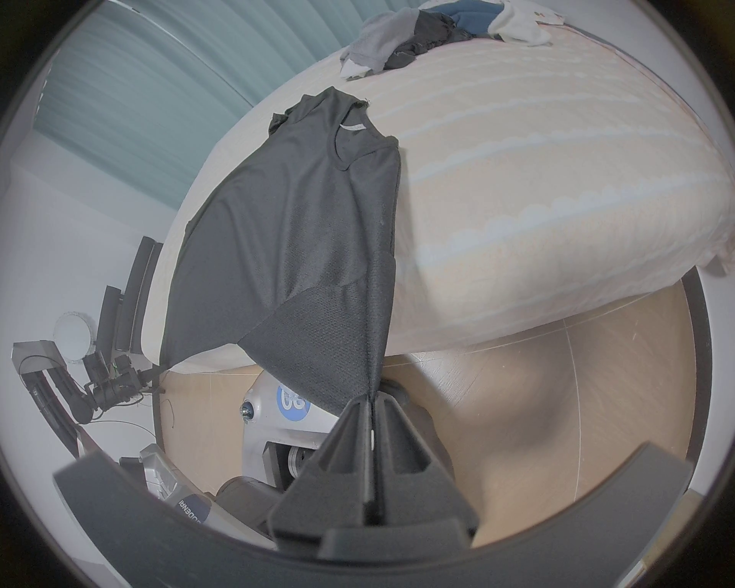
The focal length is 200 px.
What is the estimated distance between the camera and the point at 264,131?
0.42m

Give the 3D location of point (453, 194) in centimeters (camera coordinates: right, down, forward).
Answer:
(6.8, -7.8, 13.9)

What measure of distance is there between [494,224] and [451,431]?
51.4 cm

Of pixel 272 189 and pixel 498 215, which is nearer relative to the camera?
pixel 498 215

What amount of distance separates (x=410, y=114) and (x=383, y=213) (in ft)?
0.55

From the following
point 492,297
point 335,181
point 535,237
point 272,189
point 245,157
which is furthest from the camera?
point 245,157

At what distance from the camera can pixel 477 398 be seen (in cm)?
42.2

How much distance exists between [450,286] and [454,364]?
41.6 cm

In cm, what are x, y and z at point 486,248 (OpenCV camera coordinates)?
(8.4, -3.2, 12.5)

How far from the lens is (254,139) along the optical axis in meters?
0.43

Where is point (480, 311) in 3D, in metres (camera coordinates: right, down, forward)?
(0.093, 0.014, 0.150)

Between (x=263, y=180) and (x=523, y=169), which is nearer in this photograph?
(x=523, y=169)

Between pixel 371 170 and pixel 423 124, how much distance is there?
0.311 feet

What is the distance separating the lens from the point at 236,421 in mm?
757

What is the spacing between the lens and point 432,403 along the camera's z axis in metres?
0.47

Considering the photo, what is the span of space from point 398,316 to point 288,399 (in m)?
0.32

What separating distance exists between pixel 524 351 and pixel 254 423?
666 millimetres

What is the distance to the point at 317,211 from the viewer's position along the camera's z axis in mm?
193

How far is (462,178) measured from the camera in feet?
0.45

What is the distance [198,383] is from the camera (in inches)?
39.38

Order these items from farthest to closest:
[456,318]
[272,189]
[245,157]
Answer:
[245,157], [272,189], [456,318]

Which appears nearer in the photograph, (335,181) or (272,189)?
(335,181)

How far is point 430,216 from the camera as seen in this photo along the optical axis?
144mm
